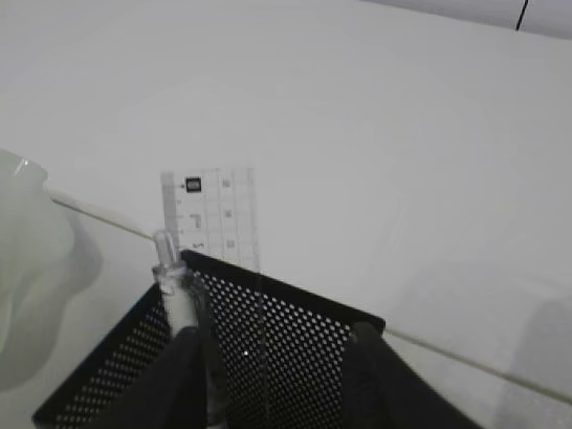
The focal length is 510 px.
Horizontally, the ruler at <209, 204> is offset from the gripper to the left.
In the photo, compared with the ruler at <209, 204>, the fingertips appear lower.
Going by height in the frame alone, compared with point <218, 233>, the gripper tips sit lower.
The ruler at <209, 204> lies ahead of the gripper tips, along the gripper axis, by 5.2 centimeters.
